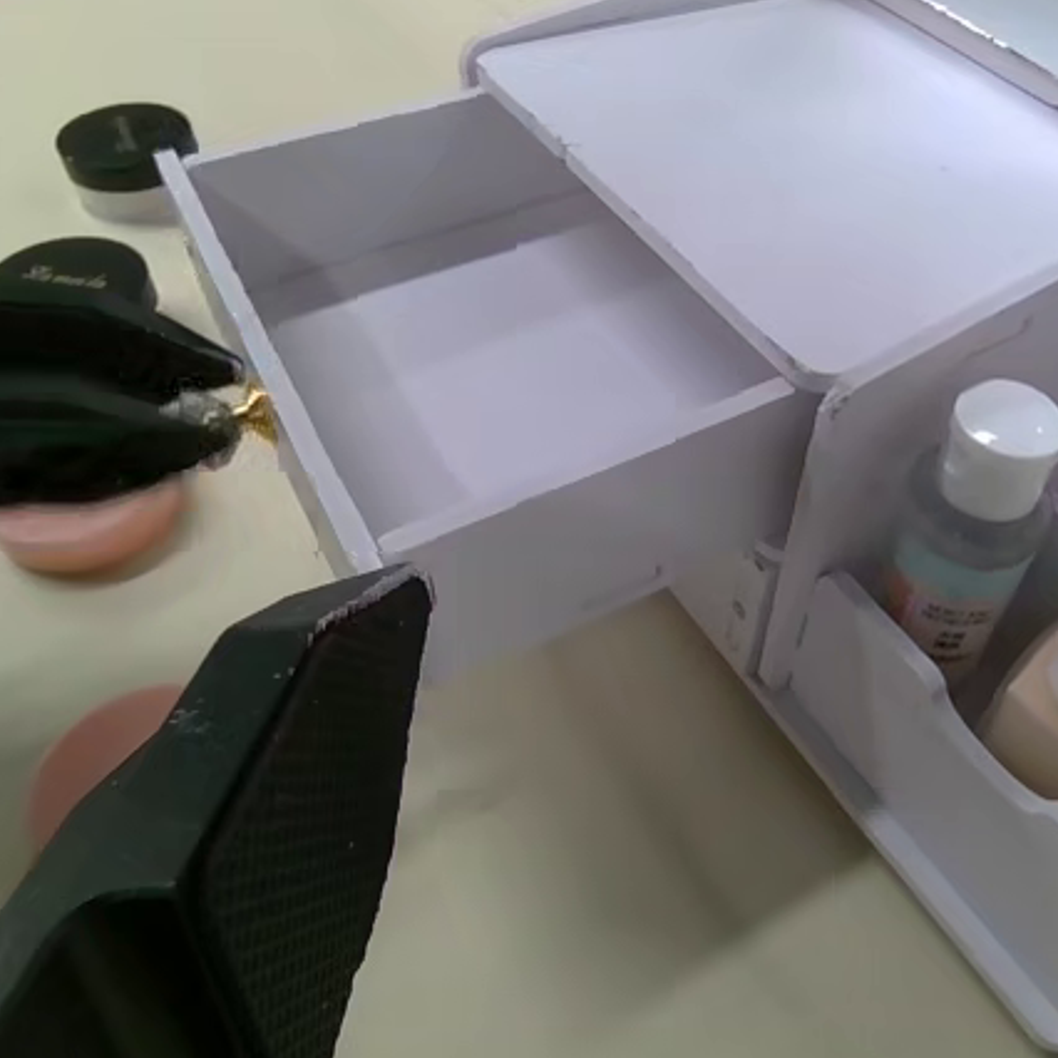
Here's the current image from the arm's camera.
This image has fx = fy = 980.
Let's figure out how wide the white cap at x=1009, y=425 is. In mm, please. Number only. 21
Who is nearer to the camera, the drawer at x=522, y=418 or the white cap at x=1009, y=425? white cap
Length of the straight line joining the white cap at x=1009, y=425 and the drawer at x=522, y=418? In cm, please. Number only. 11.4
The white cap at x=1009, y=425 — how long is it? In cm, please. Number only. 3.0
